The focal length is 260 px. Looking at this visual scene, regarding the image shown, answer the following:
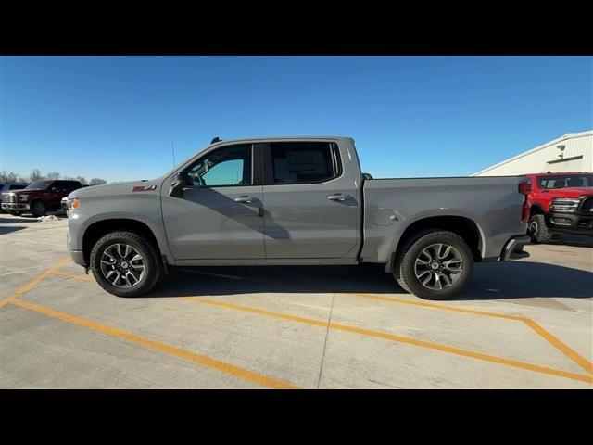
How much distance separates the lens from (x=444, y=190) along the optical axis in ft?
10.8

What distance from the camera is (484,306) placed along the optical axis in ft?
10.6

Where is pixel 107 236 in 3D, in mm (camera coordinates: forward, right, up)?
(3432, -2462, -187)

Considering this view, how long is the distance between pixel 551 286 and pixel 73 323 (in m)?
6.40

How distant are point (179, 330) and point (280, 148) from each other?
2.45m

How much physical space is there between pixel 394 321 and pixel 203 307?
2244mm

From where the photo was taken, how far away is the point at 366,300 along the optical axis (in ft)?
11.1

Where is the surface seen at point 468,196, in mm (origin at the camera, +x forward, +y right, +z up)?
(3268, 2127, 327)

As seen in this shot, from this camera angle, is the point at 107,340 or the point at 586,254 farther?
the point at 586,254

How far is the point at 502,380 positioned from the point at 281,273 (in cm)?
310

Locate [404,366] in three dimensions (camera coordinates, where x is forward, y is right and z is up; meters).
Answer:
(2.15, 0.88, -1.17)

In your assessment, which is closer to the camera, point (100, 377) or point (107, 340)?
point (100, 377)

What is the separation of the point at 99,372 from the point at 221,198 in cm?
204

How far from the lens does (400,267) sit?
3.43 meters

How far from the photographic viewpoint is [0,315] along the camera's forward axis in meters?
3.10

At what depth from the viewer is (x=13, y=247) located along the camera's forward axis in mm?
6699

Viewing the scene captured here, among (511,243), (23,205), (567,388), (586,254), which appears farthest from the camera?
(23,205)

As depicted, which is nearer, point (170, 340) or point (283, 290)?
point (170, 340)

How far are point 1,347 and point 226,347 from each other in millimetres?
2102

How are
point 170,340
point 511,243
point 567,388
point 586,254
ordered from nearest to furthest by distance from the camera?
point 567,388, point 170,340, point 511,243, point 586,254

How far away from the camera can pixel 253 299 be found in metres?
3.44

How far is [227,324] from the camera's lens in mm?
2846

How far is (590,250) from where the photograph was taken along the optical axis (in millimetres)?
6500
